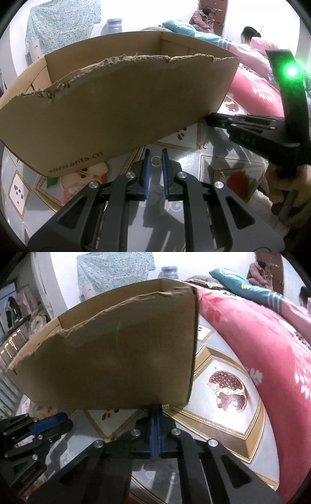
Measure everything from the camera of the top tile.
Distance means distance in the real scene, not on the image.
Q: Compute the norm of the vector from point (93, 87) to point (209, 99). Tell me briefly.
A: About 14.0 centimeters, straight-line.
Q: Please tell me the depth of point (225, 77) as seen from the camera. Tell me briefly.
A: Its depth is about 13.1 centimeters.
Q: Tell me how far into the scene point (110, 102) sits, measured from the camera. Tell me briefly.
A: Around 7.7 centimeters.
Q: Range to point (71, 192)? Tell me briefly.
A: 9.5 centimeters.
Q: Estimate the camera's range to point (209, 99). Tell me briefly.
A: Point (209, 99) sits about 14.9 centimeters away.
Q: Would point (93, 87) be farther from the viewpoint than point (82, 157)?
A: nope
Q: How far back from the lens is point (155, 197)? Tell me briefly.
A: It's roughly 10.6 centimeters from the lens.
